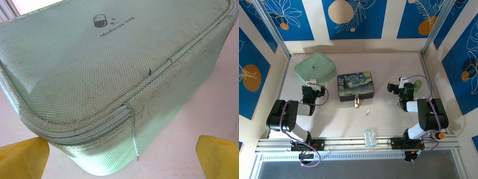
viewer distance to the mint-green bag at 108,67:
11.6 centimeters.
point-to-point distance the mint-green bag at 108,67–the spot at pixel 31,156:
7.6 centimeters.
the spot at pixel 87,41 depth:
15.2 centimeters.
